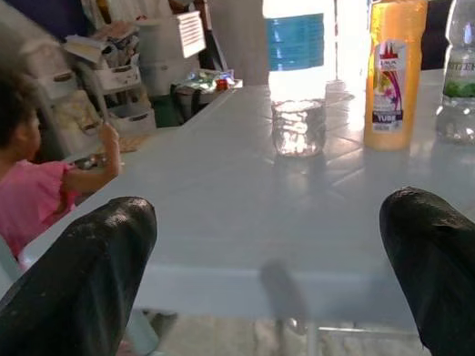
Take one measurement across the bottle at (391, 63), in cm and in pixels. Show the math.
Actual span ≈ 5.0 cm
Edge pixels: (369, 62), (420, 65)
Span in pixels = √((420 - 369)² + (65 - 62)²) = 51 px
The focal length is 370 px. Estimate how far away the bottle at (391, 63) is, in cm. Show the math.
Depth = focal length · actual span / span in pixels = 370 · 5.0 / 51 = 36.3 cm
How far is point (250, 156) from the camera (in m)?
0.434
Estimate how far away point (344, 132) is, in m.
0.469
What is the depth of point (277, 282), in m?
0.237
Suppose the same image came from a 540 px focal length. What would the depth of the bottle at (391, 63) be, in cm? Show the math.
Depth = focal length · actual span / span in pixels = 540 · 5.0 / 51 = 52.9 cm
